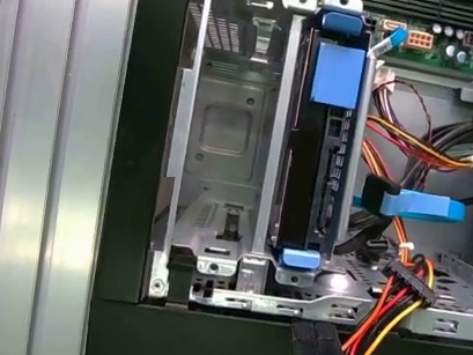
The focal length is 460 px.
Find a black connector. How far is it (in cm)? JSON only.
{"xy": [396, 268], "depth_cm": 19.3}
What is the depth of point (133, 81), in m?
0.18
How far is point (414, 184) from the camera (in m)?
0.31
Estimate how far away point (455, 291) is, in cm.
28.2
